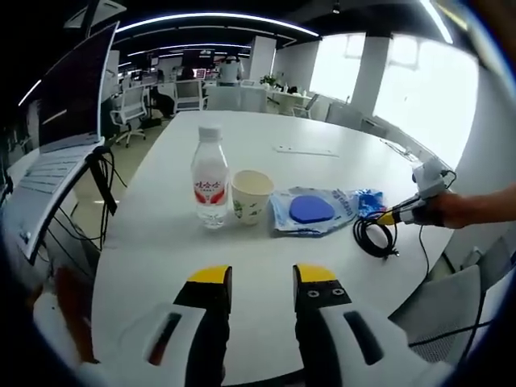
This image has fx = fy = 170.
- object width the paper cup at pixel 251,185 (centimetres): 6.0
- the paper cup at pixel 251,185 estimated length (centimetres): 9.1
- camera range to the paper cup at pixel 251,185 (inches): 12.2
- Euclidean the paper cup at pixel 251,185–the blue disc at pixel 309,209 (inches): 5.4
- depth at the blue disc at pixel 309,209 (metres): 0.355
